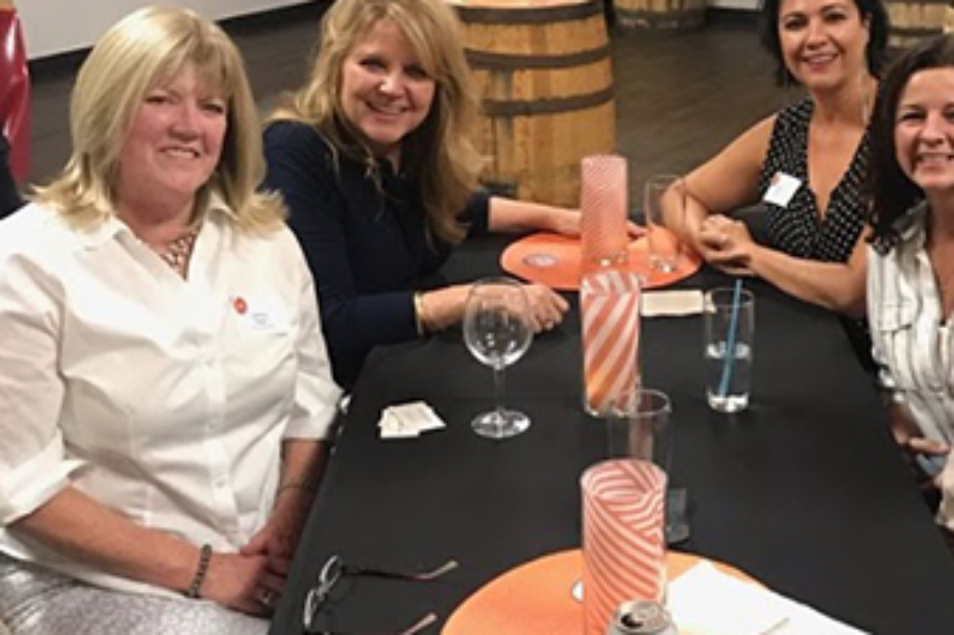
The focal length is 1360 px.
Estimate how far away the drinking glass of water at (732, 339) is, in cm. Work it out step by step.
Opposite edges: (734, 281), (732, 414)
True span ≈ 19.4 cm
Span in pixels = √((734 − 732)² + (414 − 281)²) = 133 px
Depth = focal length × true span ÷ span in pixels = 1360 × 19.4 ÷ 133 = 198.4 cm
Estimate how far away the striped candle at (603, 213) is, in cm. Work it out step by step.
Opposite edges: (606, 154), (606, 270)
True span ≈ 20.9 cm
Span in pixels = 270 − 154 = 116 px
Depth = focal length × true span ÷ span in pixels = 1360 × 20.9 ÷ 116 = 245.0 cm
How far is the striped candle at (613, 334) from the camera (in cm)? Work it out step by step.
Opposite edges: (609, 268), (609, 415)
True span ≈ 20.9 cm
Span in pixels = 415 − 268 = 147 px
Depth = focal length × true span ÷ span in pixels = 1360 × 20.9 ÷ 147 = 193.4 cm
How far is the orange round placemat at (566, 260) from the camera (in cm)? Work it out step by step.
Opposite edges: (500, 268), (698, 260)
True span ≈ 38.4 cm
Span in pixels = √((698 − 500)² + (268 − 260)²) = 198 px
Depth = focal length × true span ÷ span in pixels = 1360 × 38.4 ÷ 198 = 263.8 cm
